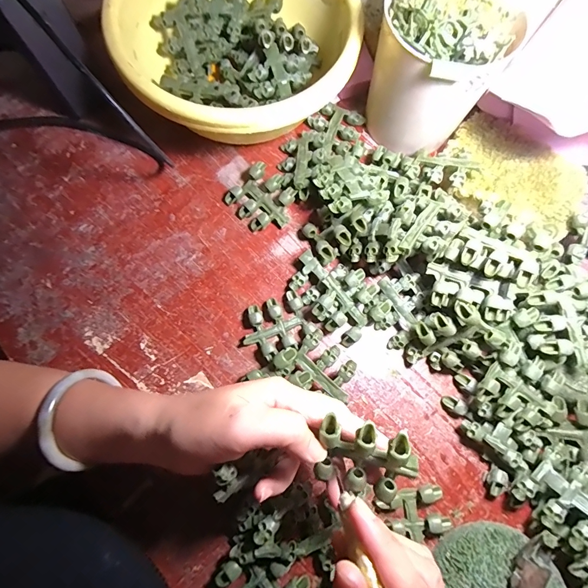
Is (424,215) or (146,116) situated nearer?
(424,215)

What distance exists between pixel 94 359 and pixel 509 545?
1.229 ft

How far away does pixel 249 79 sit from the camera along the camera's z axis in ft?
1.202

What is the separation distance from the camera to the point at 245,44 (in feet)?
1.219

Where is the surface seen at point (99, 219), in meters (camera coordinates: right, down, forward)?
(-0.192, -0.073, 0.355)

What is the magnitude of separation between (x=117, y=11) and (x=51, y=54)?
7.1cm

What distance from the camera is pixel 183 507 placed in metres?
0.298

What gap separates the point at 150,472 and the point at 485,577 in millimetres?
274

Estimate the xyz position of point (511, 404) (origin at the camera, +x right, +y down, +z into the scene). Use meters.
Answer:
(0.175, 0.089, 0.289)

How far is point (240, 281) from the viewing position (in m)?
0.348

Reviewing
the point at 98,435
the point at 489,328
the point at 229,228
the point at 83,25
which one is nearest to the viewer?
the point at 98,435

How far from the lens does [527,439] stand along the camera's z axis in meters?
0.295

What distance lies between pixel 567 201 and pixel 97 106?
19.00 inches

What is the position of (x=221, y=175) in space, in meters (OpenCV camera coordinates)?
(-0.076, -0.124, 0.376)

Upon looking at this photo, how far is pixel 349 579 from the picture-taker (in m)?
0.169

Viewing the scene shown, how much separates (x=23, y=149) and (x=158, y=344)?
0.246 metres

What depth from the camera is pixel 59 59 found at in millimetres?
322

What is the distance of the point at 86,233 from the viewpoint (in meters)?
0.351

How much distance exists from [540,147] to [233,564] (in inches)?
18.00

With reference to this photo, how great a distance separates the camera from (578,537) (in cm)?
26.3

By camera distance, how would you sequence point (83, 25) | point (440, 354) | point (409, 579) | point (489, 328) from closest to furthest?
point (409, 579)
point (489, 328)
point (440, 354)
point (83, 25)

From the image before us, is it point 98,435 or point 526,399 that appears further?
point 526,399

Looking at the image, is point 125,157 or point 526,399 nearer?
point 526,399
